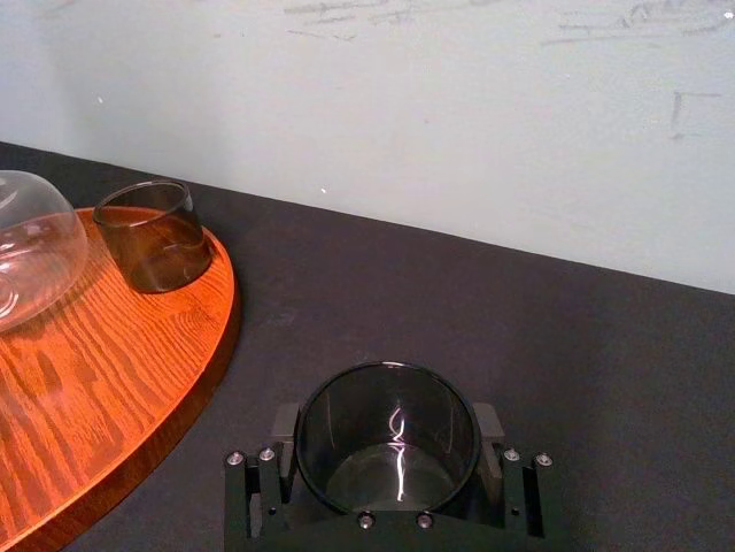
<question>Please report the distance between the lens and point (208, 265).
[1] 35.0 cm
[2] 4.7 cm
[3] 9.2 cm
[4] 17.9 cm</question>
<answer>1</answer>
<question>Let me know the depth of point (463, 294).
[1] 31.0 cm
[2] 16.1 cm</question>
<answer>1</answer>
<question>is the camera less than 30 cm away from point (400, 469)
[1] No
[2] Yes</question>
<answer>2</answer>
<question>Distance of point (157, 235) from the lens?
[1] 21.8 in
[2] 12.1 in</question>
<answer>2</answer>
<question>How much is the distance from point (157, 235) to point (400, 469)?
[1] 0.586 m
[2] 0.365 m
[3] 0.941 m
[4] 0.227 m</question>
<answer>4</answer>
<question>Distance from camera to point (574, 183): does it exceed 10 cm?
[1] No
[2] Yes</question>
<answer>2</answer>
